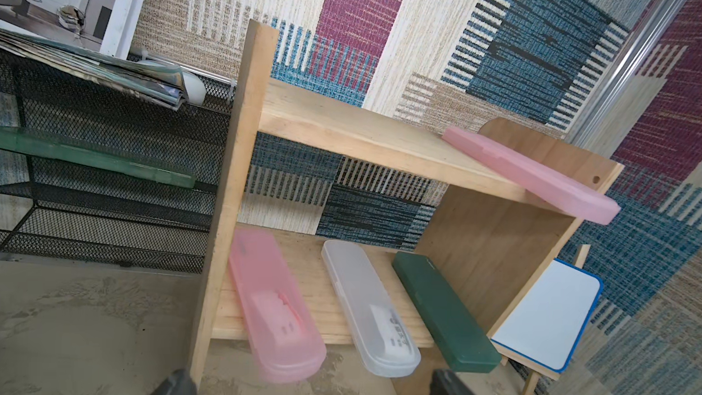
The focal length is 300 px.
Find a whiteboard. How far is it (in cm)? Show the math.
Pixel: (541, 330)
Endpoints: (527, 357), (572, 265)
Apparent size = √((572 − 527)² + (357 − 265)²) = 102 px
Actual size ≈ 20.3 cm
Distance = focal length × actual size ÷ apparent size = 300 × 20.3 ÷ 102 = 59.7 cm
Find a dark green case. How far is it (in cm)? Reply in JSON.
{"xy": [466, 347], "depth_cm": 38.3}
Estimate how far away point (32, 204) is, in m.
0.551
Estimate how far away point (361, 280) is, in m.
0.433
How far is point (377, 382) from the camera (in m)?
0.585
